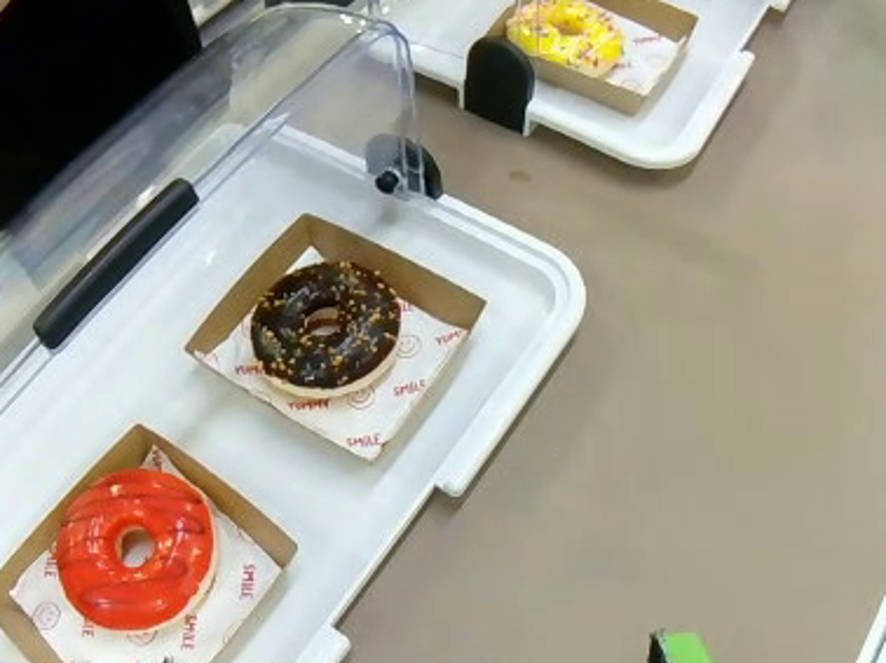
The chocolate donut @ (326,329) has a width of 91 mm.
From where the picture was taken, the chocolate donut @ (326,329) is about 516 mm away.
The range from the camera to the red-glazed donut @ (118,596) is 437 mm.
